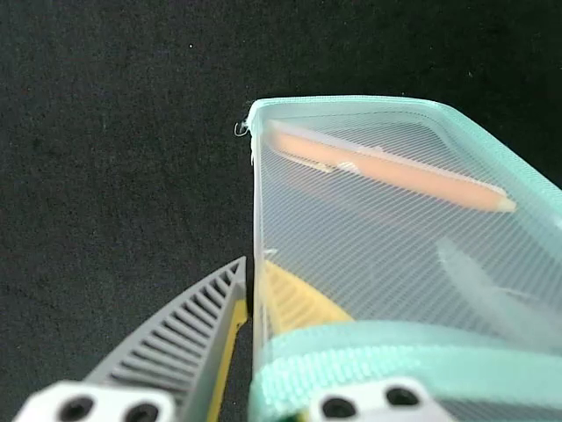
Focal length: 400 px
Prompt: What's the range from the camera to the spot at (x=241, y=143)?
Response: ~0.245 m

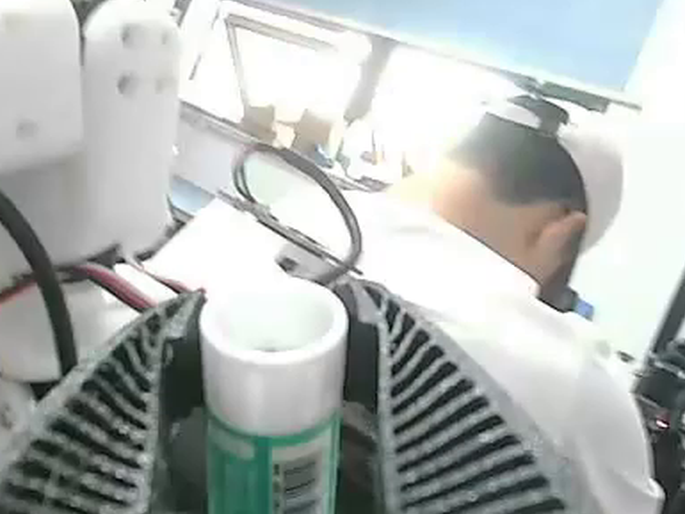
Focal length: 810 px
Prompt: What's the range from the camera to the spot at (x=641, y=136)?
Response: ~1.815 m

